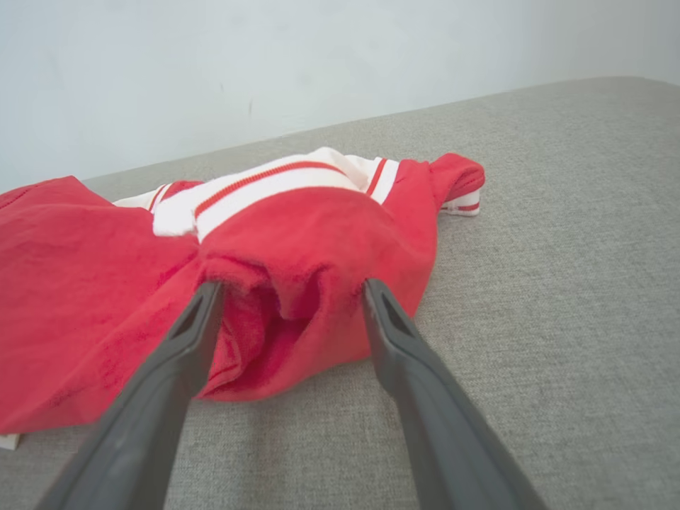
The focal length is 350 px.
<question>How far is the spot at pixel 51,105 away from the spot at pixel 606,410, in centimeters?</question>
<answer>75.6</answer>
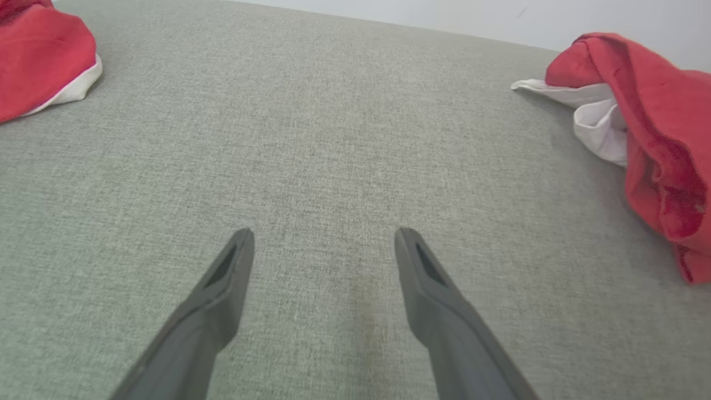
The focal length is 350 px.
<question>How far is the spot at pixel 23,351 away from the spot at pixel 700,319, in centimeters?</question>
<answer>28.3</answer>
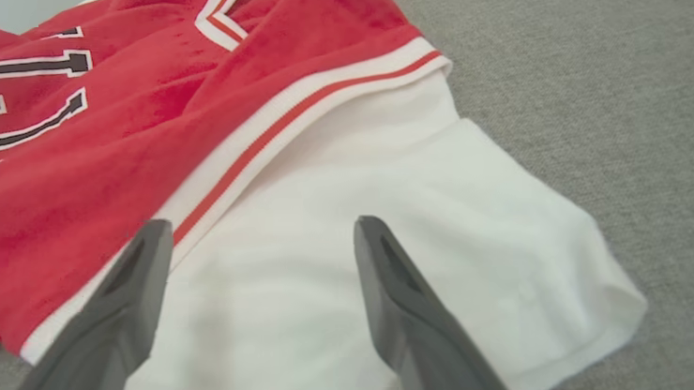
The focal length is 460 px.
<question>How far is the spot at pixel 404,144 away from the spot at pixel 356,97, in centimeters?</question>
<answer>2.4</answer>
